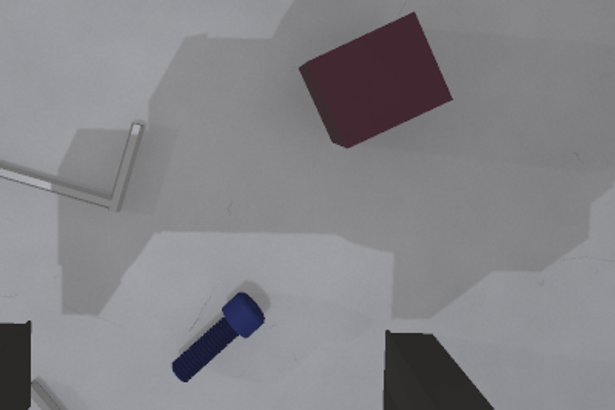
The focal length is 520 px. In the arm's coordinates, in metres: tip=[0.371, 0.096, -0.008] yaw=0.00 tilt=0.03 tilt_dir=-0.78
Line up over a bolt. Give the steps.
Bolt: at (219, 335)
Where the gripper would land: (215, 311)
Offset right in the picture ≈ 0.002 m
Offset up in the picture ≈ -0.004 m
Picture right, in the arm's axes = (cos(yaw), sin(yaw)) = (cos(0.00), sin(0.00)) = (1.000, 0.000)
Picture up, in the arm's axes = (-sin(yaw), cos(yaw)) = (0.000, 1.000)
Move = offset right × picture right + offset up × picture up = 0.002 × (1.000, 0.000) + (-0.004) × (0.000, 1.000) = (0.002, -0.004) m
Goal = tip + move = (0.371, 0.096) + (0.002, -0.004) = (0.373, 0.092) m
Distance to move = √(0.002² + (-0.004)²) = 0.004 m
Lined up before the move (within 0.02 m)? 0.004 < 0.02, so yes
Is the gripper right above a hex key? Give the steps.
Hex key: at (26, 176)
Where the gripper would land: (215, 311)
Offset right in the picture ≈ -0.060 m
Offset up in the picture ≈ 0.044 m
Picture right, in the arm's axes = (cos(yaw), sin(yaw)) = (cos(0.00), sin(0.00)) = (1.000, 0.000)
Picture up, in the arm's axes = (-sin(yaw), cos(yaw)) = (0.000, 1.000)
Move = offset right × picture right + offset up × picture up = -0.060 × (1.000, 0.000) + 0.044 × (0.000, 1.000) = (-0.060, 0.044) m
Goal = tip + move = (0.371, 0.096) + (-0.060, 0.044) = (0.311, 0.140) m
Distance to move = √((-0.060)² + 0.044²) = 0.074 m
Lined up (within 0.02 m)? 0.074 ≥ 0.02, so no
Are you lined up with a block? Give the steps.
Block: at (375, 82)
Where the gripper would land: (215, 311)
Offset right in the picture ≈ 0.044 m
Offset up in the picture ≈ 0.075 m
Picture right, in the arm's axes = (cos(yaw), sin(yaw)) = (cos(0.00), sin(0.00)) = (1.000, 0.000)
Picture up, in the arm's axes = (-sin(yaw), cos(yaw)) = (0.000, 1.000)
Move = offset right × picture right + offset up × picture up = 0.044 × (1.000, 0.000) + 0.075 × (0.000, 1.000) = (0.044, 0.075) m
Goal = tip + move = (0.371, 0.096) + (0.044, 0.075) = (0.415, 0.171) m
Distance to move = √(0.044² + 0.075²) = 0.087 m
Lined up (within 0.02 m)? 0.087 ≥ 0.02, so no
